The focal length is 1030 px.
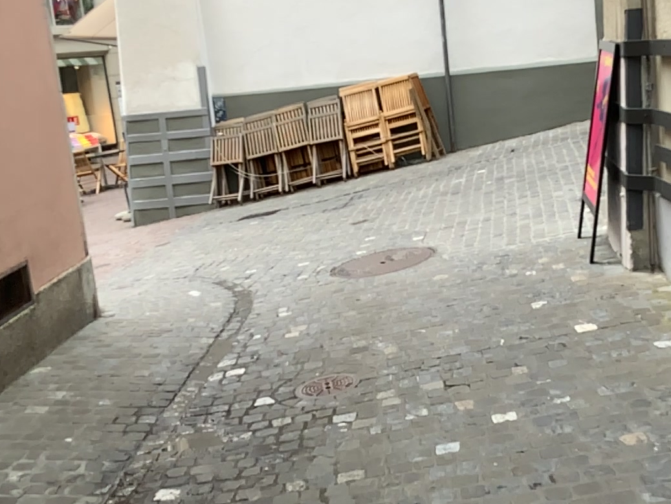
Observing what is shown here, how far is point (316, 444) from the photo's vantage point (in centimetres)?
413

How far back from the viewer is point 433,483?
11.7 ft

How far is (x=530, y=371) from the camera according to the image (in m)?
4.41

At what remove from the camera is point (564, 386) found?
4.16 m

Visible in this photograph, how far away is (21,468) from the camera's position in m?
4.26

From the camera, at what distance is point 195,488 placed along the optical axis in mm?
3914
